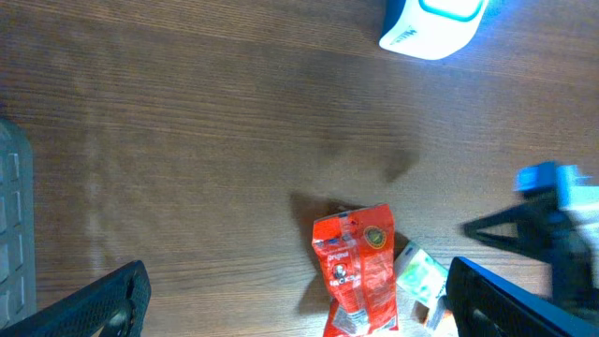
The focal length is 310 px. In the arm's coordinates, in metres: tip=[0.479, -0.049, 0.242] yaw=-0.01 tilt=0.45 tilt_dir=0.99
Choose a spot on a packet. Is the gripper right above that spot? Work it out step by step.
Packet: at (352, 234)
Spot straight below the gripper: (243, 180)
Error right in the picture ≈ 0.120 m
Error up in the picture ≈ -0.061 m
Picture right, in the arm's axes = (cos(yaw), sin(yaw)) = (cos(-0.01), sin(-0.01)) = (1.000, -0.010)
Picture up, in the arm's axes = (-sin(yaw), cos(yaw)) = (0.010, 1.000)
Move = error right × picture right + error up × picture up = 0.120 × (1.000, -0.010) + (-0.061) × (0.010, 1.000) = (0.119, -0.062) m
Goal = tip + move = (0.479, -0.049) + (0.119, -0.062) = (0.598, -0.111) m
Length of the move = √(0.119² + (-0.062)²) = 0.134 m
Lined up (within 0.02 m)? 0.134 ≥ 0.02, so no
